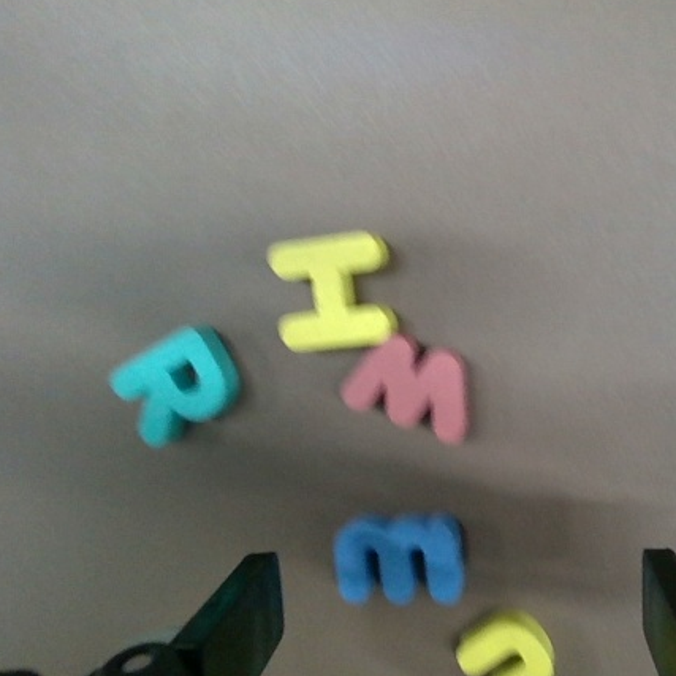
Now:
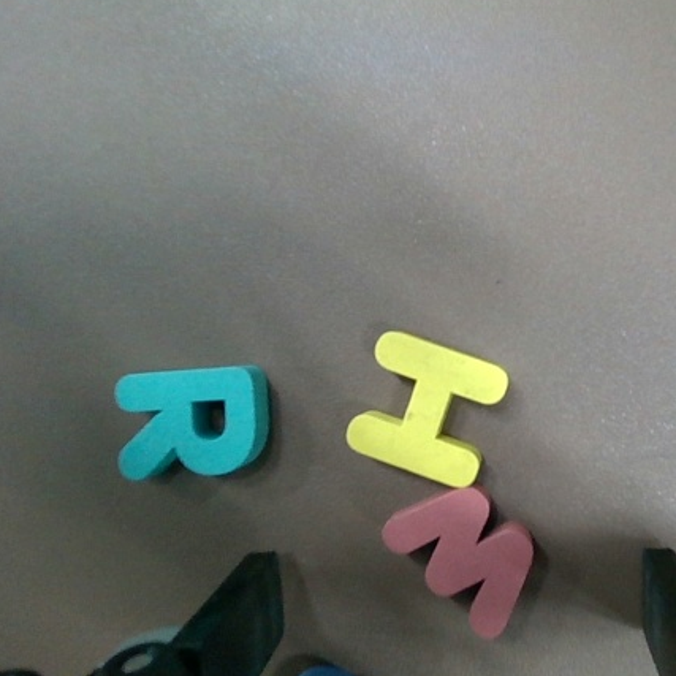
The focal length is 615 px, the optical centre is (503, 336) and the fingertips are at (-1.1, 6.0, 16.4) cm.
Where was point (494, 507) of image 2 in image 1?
[420, 345]
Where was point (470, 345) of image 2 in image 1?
[340, 228]
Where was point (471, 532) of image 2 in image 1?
[407, 370]
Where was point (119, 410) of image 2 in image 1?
[121, 399]
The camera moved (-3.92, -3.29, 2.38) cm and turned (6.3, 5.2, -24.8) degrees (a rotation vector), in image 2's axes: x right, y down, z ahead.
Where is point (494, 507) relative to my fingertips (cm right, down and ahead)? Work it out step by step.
Same point in image 1: (420, 345)
Lens distortion: small
Without the rotation = (420, 345) rotated by (-6.3, -5.2, 24.8) degrees = (353, 363)
Shift in y = 363 - 507 = -144 px
Pixels from centre = 363 - 336 = 27 px
Depth = (focal length * move down - pixels from centre * move ahead) / shift = (615 * (-3.29) - 27 * 2.38) / (-144) = (-2023.35 - 64.26) / (-144) = -2087.61 / (-144) = 14.5 cm
Right of the camera = (x - centre x) * depth / focal length = (494 - 503) * 14.5 / 615 = -0.2 cm
Down from the camera = (y - centre y) * depth / focal length = (507 - 336) * 14.5 / 615 = 4.0 cm
Offset = (right, down, depth) - fingertips = (-0.2, 4.0, 14.5) - (-1.1, 6.0, 16.4) = (0.9, -2.0, -1.9) cm
Is that point where the fingertips would close? no
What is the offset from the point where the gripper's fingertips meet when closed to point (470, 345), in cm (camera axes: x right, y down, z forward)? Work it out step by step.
Same point in image 1: (340, 228)
Lens distortion: small
Without the rotation = (340, 228) rotated by (-6.3, -5.2, 24.8) degrees = (331, 223)
Shift in x = 331 - 470 = -139 px
Pixels from centre = 331 - 503 = -172 px
Depth = (focal length * move right - pixels from centre * move ahead) / shift = (615 * (-3.92) - (-172) * 2.38) / (-139) = (-2410.8 - (-409.36)) / (-139) = -2001.44 / (-139) = 14.4 cm
Right of the camera = (x - centre x) * depth / focal length = (470 - 503) * 14.4 / 615 = -0.8 cm
Down from the camera = (y - centre y) * depth / focal length = (345 - 336) * 14.4 / 615 = 0.2 cm
Offset = (right, down, depth) - fingertips = (-0.8, 0.2, 14.4) - (-1.1, 6.0, 16.4) = (0.3, -5.8, -2.0) cm
Is that point where the fingertips would close? no
